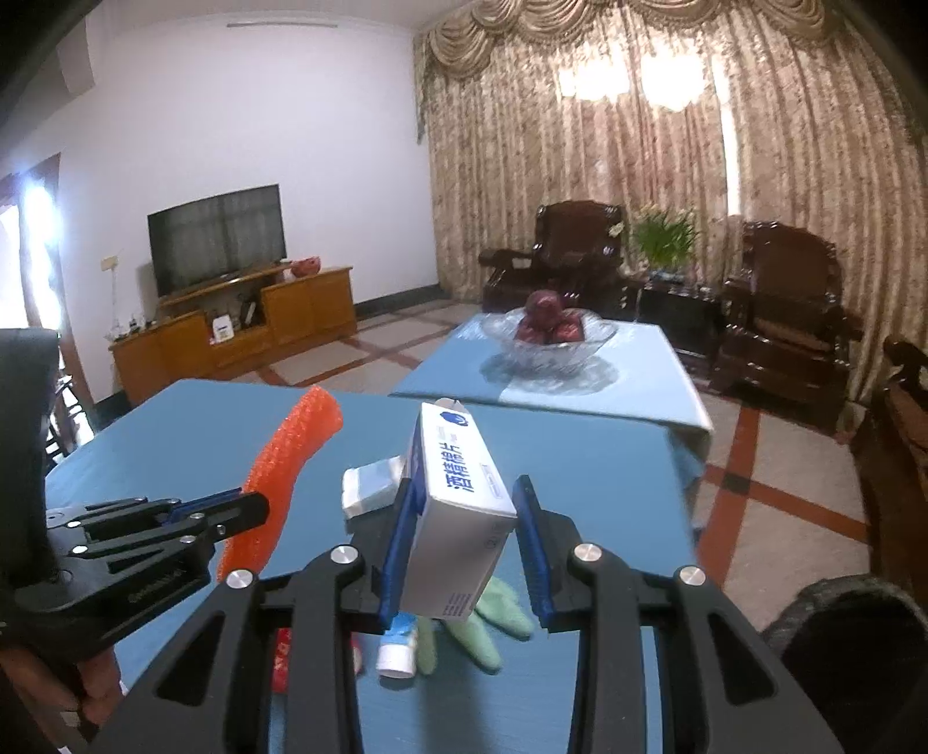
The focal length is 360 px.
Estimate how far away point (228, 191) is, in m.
2.065
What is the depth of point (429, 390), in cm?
65.0
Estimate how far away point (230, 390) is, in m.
0.732
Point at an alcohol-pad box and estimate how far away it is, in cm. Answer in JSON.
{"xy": [459, 493], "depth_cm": 10.9}
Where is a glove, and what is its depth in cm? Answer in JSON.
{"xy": [497, 605], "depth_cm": 25.2}
